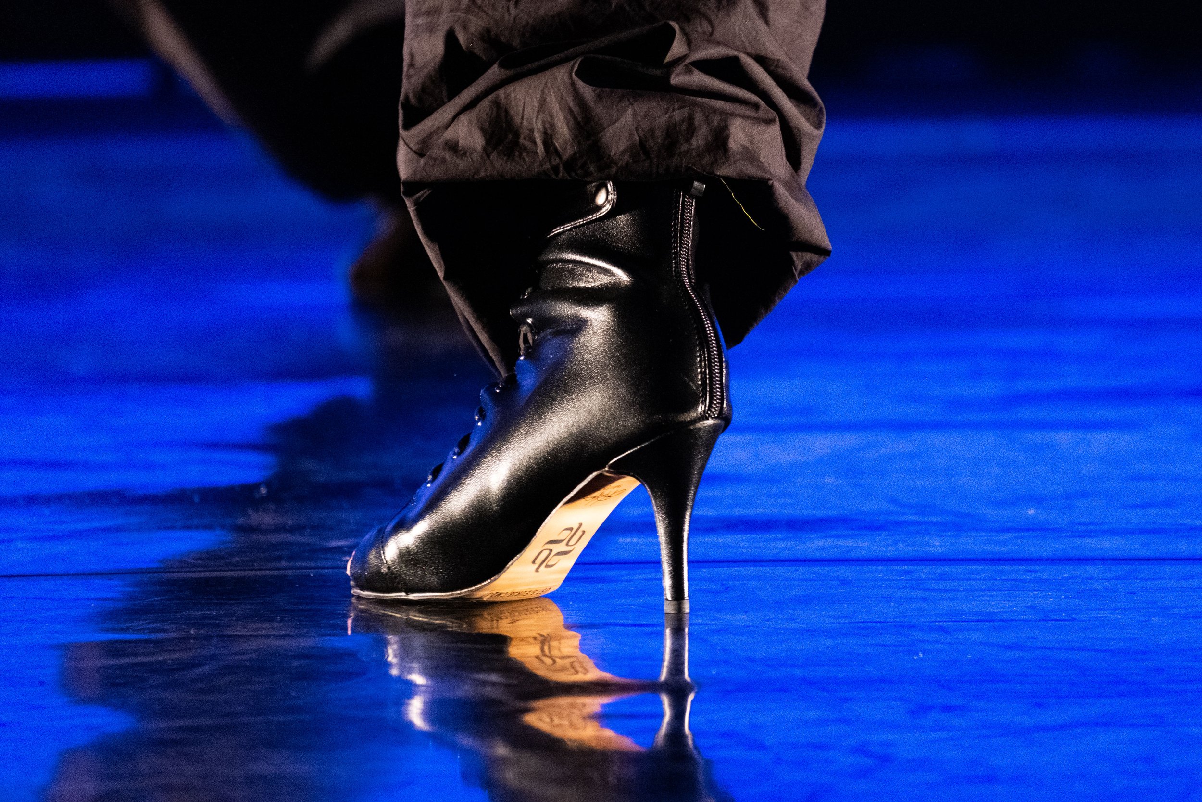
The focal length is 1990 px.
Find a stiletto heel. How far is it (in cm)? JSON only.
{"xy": [672, 495], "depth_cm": 93.3}
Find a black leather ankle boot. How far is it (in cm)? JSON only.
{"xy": [575, 416], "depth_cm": 93.9}
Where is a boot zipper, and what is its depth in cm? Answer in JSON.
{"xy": [700, 308], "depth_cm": 94.9}
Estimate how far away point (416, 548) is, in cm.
96.3
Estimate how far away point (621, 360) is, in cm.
94.0
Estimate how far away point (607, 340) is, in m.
0.94
